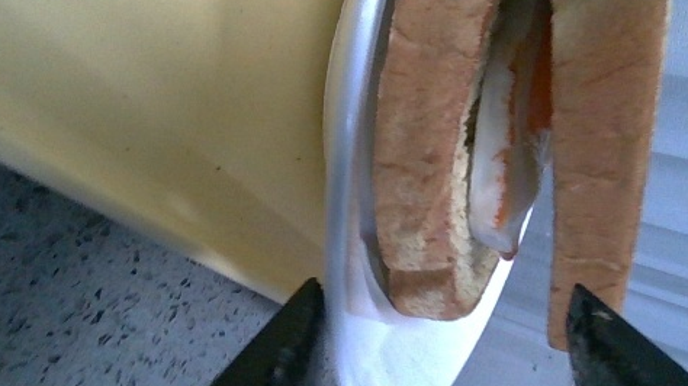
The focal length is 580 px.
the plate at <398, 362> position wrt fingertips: left: 0.007 m, down: 0.051 m, forward: 0.035 m
